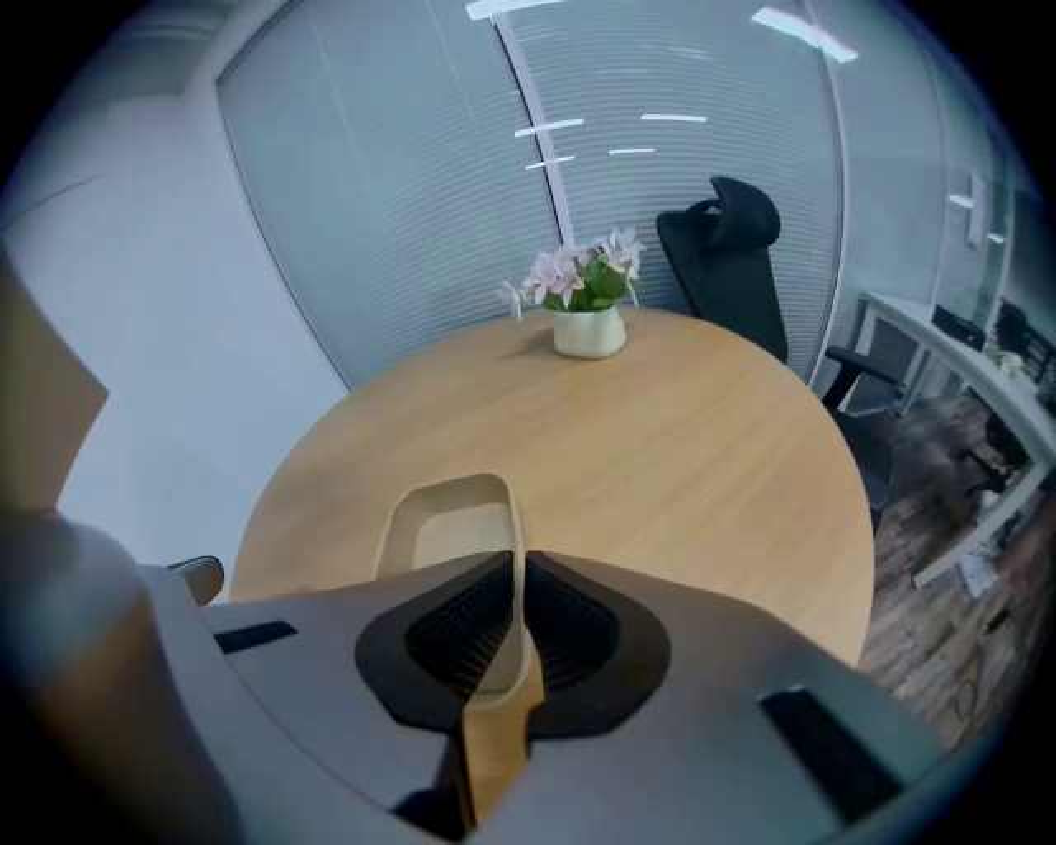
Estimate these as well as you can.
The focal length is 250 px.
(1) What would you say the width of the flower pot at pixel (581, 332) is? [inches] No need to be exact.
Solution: 3 in
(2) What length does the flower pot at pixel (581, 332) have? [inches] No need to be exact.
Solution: 4 in
